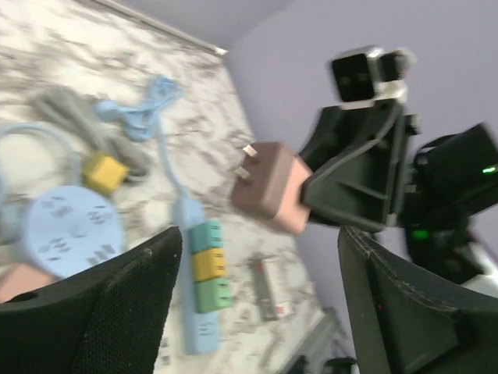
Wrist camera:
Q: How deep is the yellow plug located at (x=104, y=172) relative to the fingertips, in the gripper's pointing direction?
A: Approximately 21.0 cm.
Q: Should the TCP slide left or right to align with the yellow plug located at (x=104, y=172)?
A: Left.
